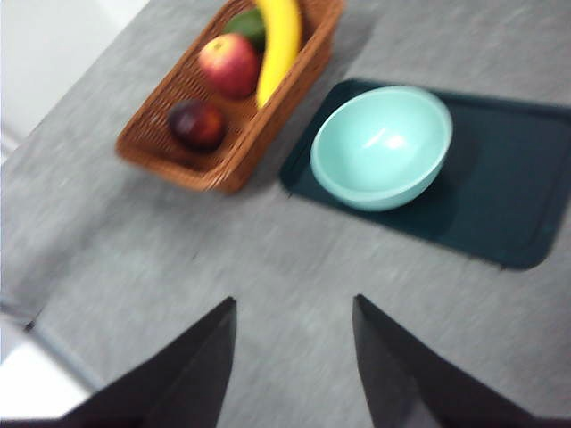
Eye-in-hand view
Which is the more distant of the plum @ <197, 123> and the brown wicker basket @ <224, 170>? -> The plum is further.
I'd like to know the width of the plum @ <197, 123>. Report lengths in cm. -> I'd say 6.8 centimetres.
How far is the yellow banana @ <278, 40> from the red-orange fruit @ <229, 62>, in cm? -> Around 6.4 centimetres.
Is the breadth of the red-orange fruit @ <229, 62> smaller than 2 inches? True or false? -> False
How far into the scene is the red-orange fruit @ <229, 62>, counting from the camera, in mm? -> About 486 millimetres from the camera.
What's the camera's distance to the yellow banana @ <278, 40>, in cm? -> Close to 47.6 centimetres.
